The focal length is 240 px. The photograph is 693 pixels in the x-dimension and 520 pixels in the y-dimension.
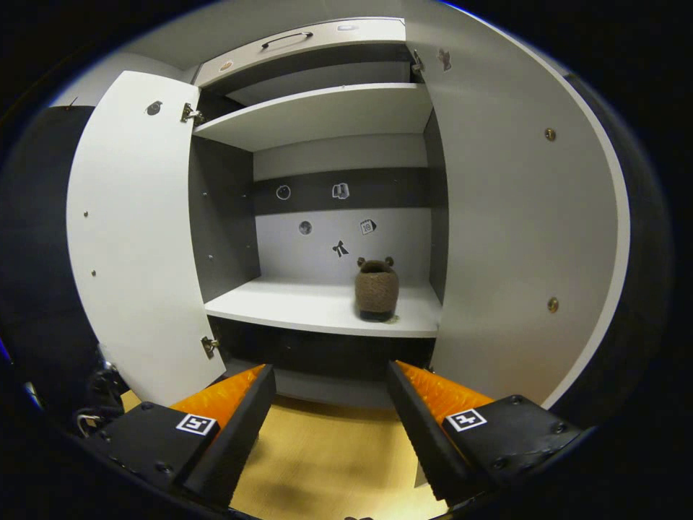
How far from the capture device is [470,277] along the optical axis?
0.219 metres

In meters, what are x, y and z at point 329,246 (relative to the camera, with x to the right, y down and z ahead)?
(-0.046, -0.041, 0.622)

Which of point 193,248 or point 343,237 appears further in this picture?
point 343,237

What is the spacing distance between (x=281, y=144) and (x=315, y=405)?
79.6cm

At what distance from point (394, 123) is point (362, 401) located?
68.3 cm

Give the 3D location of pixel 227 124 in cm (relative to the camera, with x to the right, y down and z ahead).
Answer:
(-24.4, -33.0, 35.6)

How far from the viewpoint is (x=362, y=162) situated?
0.555m

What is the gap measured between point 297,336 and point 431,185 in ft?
1.909

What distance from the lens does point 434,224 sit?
1.686ft

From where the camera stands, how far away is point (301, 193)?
0.599 meters

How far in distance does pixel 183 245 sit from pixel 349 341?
0.490m

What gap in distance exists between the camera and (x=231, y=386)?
0.099 m

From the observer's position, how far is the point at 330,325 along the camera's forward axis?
1.167 ft

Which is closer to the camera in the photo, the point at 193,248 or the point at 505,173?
the point at 505,173

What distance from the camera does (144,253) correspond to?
0.880 ft

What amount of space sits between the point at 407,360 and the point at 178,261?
0.554 m

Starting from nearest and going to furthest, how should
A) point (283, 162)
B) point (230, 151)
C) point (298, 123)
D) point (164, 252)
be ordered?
1. point (164, 252)
2. point (298, 123)
3. point (230, 151)
4. point (283, 162)

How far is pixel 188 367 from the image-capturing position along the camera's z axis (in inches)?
12.84

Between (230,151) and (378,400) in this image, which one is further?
(230,151)

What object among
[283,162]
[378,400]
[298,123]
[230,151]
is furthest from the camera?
[283,162]

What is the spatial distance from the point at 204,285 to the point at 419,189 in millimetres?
574

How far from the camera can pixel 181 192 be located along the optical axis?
344mm

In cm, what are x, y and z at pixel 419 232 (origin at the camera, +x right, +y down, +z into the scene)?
(19.1, -8.0, 57.2)
